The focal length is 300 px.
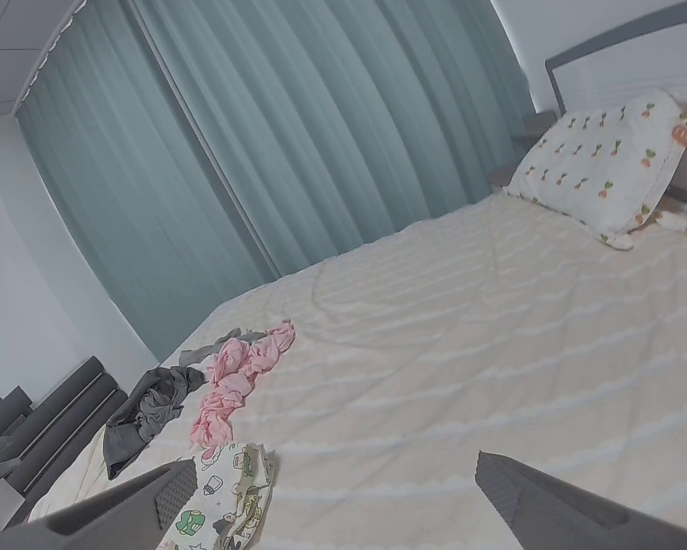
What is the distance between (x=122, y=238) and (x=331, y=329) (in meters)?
2.086

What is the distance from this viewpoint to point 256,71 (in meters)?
1.400

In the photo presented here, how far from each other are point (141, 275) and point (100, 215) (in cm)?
59.0

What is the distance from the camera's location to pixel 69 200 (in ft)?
6.253

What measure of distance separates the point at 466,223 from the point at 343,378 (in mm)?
749

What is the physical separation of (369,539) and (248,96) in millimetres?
1824

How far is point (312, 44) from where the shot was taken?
131.5 cm

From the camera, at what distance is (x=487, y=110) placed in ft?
4.482

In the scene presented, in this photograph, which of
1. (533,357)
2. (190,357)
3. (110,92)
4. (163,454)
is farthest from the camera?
(110,92)

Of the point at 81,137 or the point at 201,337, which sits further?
the point at 81,137

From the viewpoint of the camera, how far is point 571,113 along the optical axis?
2.845ft

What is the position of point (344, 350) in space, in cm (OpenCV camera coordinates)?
(0.4, 16.0, 62.3)

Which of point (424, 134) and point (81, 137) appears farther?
point (81, 137)

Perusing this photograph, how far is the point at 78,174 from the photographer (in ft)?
5.899

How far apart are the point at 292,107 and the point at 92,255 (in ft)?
6.874

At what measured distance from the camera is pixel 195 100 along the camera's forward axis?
1499 millimetres

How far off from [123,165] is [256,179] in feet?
3.402

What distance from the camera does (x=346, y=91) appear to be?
1.388 m

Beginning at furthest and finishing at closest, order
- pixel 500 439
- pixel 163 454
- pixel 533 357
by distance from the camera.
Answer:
pixel 163 454
pixel 533 357
pixel 500 439

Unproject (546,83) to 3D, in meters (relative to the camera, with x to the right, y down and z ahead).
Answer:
(0.898, -0.872, 1.078)

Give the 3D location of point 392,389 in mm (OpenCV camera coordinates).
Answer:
(81, 182, 456)

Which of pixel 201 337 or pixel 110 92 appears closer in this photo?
pixel 201 337

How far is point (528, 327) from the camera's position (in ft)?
1.433
